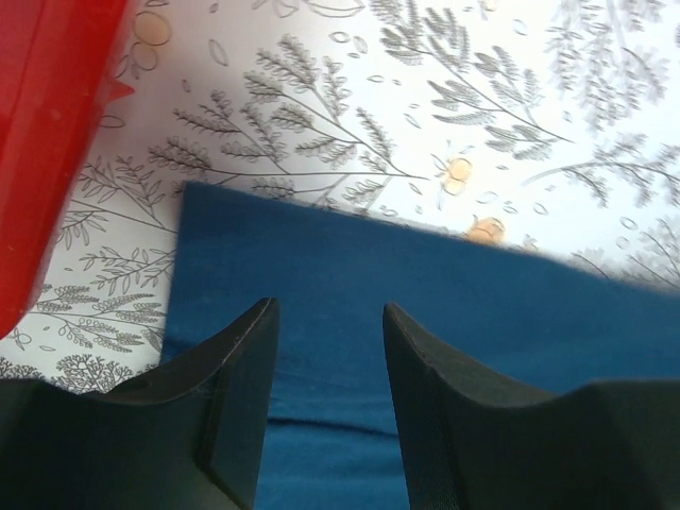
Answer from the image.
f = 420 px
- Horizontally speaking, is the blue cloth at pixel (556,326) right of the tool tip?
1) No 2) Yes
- 2
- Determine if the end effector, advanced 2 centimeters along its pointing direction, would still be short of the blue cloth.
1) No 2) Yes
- 2
